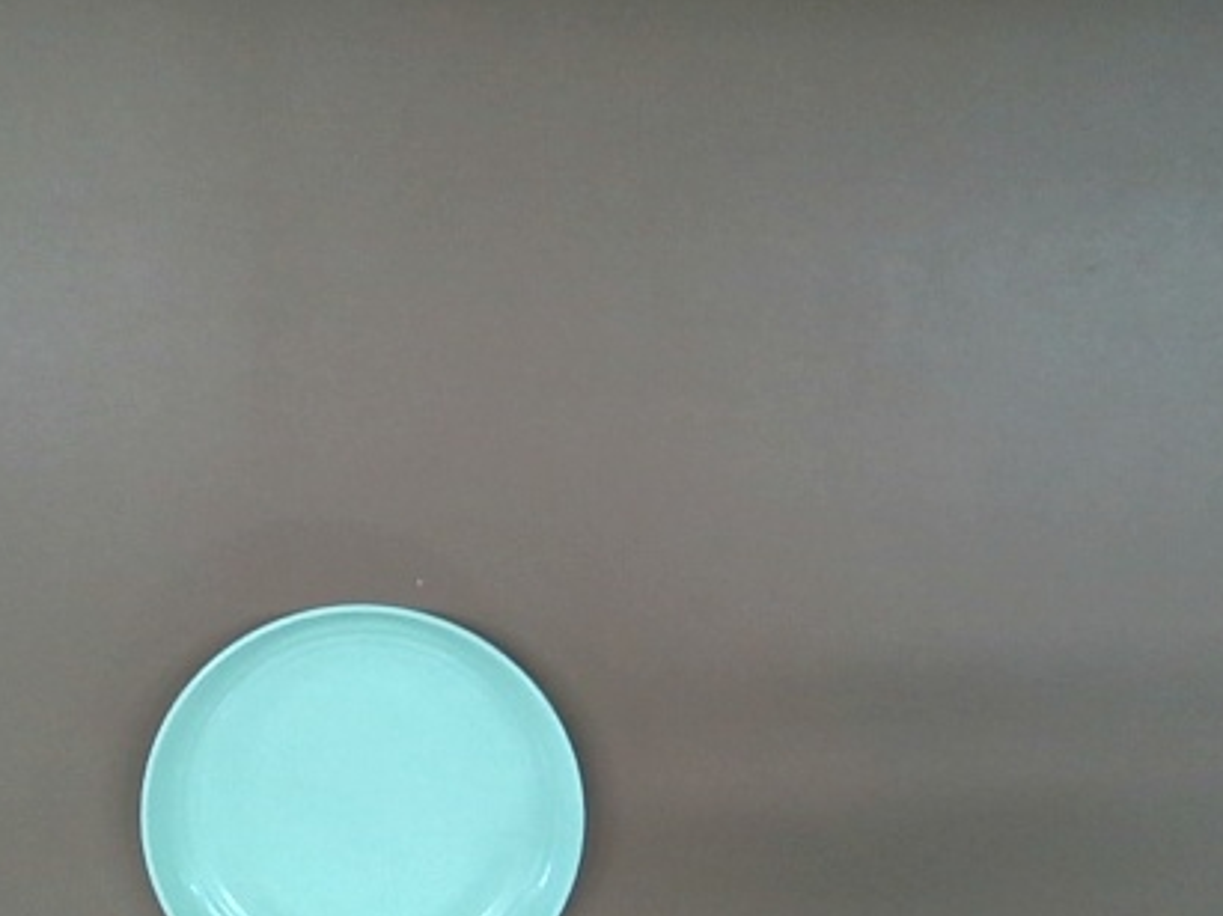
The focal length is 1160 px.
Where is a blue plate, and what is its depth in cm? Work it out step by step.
Location: (364, 798)
Edges: (144, 816), (581, 816)
Apparent size = 581 - 144 = 437 px
True size ≈ 19.7 cm
Distance from the camera = focal length * true size / apparent size = 1160 * 19.7 / 437 = 52.3 cm
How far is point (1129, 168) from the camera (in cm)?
50.5
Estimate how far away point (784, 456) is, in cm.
52.1
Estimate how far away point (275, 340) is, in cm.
51.0
